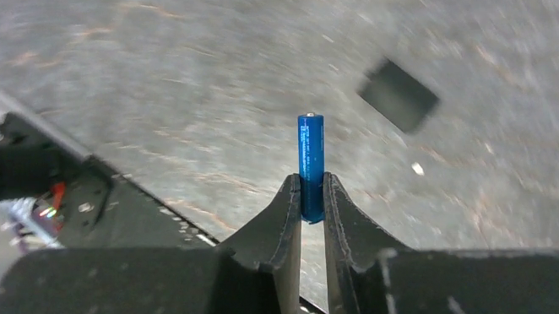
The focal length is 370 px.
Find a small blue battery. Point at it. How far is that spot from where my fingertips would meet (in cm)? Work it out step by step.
Where the fingertips would meet: pixel (313, 182), depth ≈ 14.9 cm
Small blue battery: pixel (312, 120), depth ≈ 14.1 cm
Forward = object depth - fingertip depth = 14.1 - 14.9 = -0.8 cm
Right of the fingertips ≈ 0.0 cm
Down from the fingertips ≈ -2.5 cm
Distance = √(forward² + right² + down²) = √((-0.8)² + 0.0² + (-2.5)²) = 2.6 cm
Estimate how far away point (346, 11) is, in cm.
31.6
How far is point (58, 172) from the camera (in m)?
0.419
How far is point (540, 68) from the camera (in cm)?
26.5
